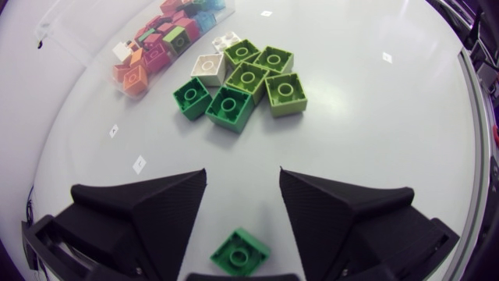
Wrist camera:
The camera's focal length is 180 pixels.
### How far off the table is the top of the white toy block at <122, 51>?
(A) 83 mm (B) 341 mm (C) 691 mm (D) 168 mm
(A) 83 mm

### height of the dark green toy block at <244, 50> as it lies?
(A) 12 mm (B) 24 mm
(B) 24 mm

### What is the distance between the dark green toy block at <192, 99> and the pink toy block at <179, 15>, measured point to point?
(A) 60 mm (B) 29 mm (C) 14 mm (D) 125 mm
(D) 125 mm

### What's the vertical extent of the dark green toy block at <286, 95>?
23 mm.

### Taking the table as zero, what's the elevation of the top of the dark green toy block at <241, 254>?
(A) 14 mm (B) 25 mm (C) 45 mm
(B) 25 mm

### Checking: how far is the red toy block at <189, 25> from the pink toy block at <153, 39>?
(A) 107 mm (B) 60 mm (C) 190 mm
(B) 60 mm

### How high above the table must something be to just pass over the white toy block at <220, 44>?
24 mm.

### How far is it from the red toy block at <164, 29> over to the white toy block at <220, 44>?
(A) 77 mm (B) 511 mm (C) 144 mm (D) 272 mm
(A) 77 mm

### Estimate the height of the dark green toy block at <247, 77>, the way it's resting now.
22 mm.

